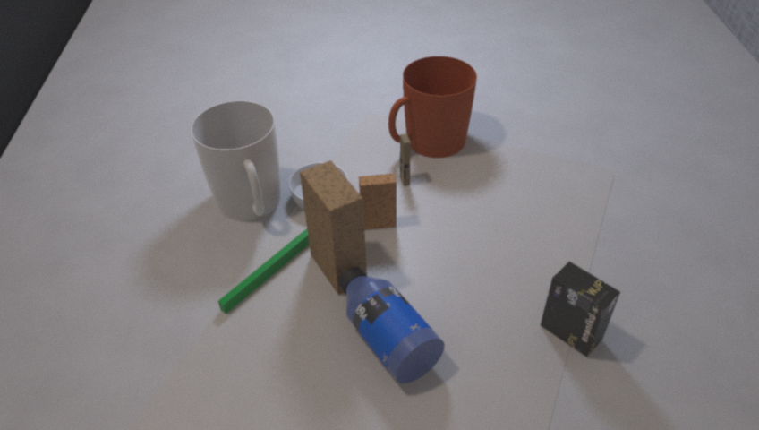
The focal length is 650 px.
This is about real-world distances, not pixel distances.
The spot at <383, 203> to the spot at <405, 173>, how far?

8.4 centimetres

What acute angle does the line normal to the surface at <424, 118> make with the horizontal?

4 deg

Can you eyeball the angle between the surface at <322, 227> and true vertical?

0 deg

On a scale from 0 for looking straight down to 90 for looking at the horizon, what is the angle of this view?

46 deg

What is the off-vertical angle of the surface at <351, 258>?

0 deg

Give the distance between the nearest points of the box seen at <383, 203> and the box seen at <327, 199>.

3.5 centimetres

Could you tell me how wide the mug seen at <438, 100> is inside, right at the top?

9.4 centimetres

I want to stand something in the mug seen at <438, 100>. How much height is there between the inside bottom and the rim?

9.8 centimetres

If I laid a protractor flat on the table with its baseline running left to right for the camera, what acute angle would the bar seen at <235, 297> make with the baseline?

51 deg

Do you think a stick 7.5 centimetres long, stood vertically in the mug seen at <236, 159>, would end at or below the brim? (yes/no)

Yes

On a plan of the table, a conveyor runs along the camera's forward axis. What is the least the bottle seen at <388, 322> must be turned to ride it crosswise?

56 deg

